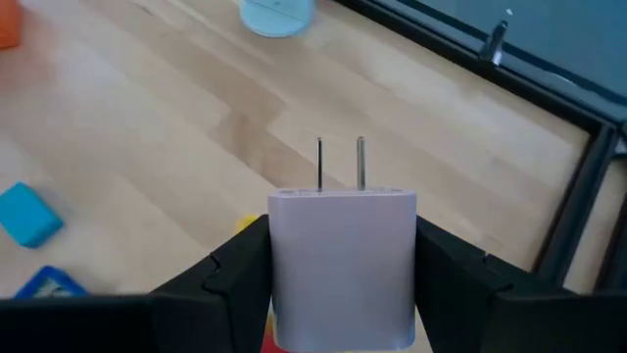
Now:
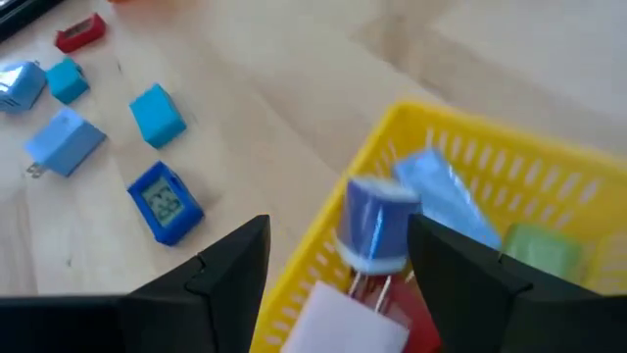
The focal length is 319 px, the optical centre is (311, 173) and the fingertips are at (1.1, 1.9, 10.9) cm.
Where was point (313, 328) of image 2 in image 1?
out of view
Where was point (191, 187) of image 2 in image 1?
[84, 284]
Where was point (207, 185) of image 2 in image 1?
[98, 279]
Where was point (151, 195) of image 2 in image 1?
[43, 296]
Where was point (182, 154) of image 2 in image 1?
[63, 250]
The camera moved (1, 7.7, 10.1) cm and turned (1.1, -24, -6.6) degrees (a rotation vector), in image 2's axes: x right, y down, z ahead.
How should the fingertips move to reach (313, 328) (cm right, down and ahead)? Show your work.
In image 1: out of view, so can't triangulate
Estimated depth ≈ 12.8 cm
Right of the camera = (x - centre x) · depth / focal length = (313 - 311) · 12.8 / 319 = 0.1 cm
Down from the camera = (y - centre y) · depth / focal length = (328 - 173) · 12.8 / 319 = 6.2 cm
Offset = (right, down, depth) - fingertips = (0.1, 6.2, 12.8) - (1.1, 1.9, 10.9) = (-1.0, 4.3, 1.9) cm
Is that point where the fingertips would close? no
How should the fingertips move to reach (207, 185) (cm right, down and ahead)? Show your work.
In image 1: (98, 279)
Lens distortion: small
With the camera's turn undone = (98, 279) rotated by (-1.1, 24, 6.6) degrees = (247, 254)
Parallax in y = 254 - 185 = 69 px
Pixels from centre = 254 - 173 = 81 px
Depth = (focal length · move down - pixels from centre · move ahead) / parallax = (319 · 7.7 - 81 · 10.1) / 69 = (2456.3 - 818.1) / 69 = 1638.2 / 69 = 23.7 cm
Right of the camera = (x - centre x) · depth / focal length = (207 - 311) · 23.7 / 319 = -7.7 cm
Down from the camera = (y - centre y) · depth / focal length = (185 - 173) · 23.7 / 319 = 0.9 cm
Offset = (right, down, depth) - fingertips = (-7.7, 0.9, 23.7) - (1.1, 1.9, 10.9) = (-8.8, -1.0, 12.8) cm
Is that point where the fingertips would close? no
